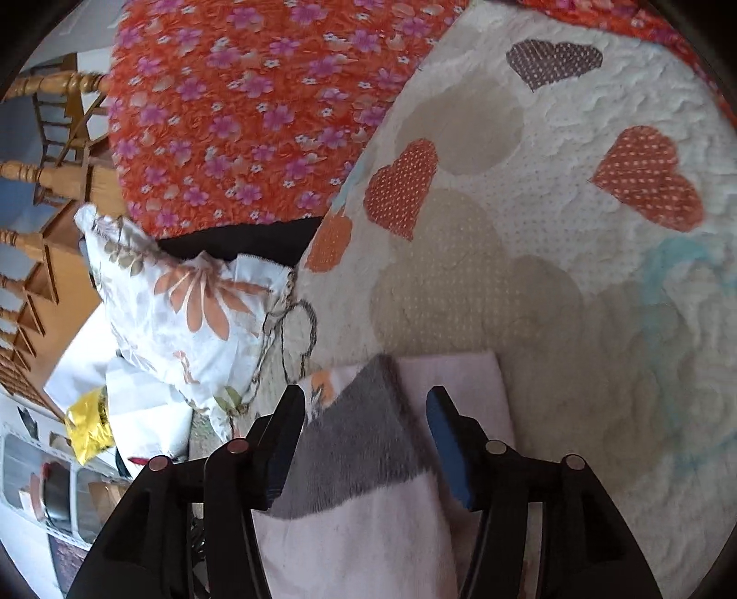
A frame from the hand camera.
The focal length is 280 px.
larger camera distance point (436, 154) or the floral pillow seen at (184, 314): the floral pillow seen at (184, 314)
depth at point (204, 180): 29.3 cm
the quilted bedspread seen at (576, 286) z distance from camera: 10.0 cm
